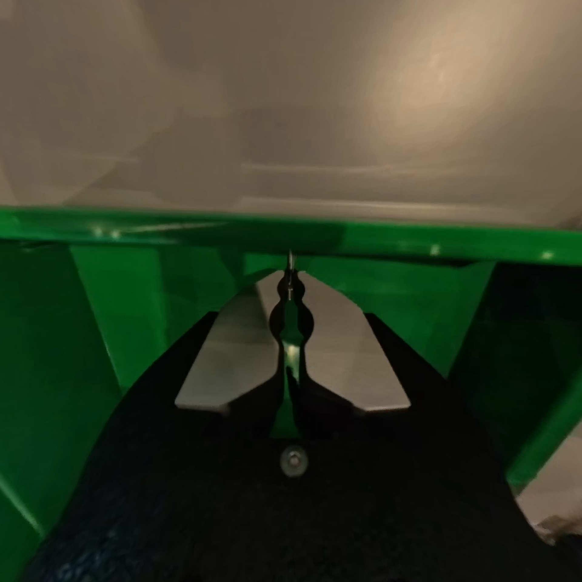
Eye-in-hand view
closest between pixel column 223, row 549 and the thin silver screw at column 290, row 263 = pixel column 223, row 549
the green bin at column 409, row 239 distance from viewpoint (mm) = 68
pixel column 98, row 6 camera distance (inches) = 4.0
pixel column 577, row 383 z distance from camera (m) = 0.109
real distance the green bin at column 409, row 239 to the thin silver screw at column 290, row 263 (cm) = 8.1
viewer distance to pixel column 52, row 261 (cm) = 14.1
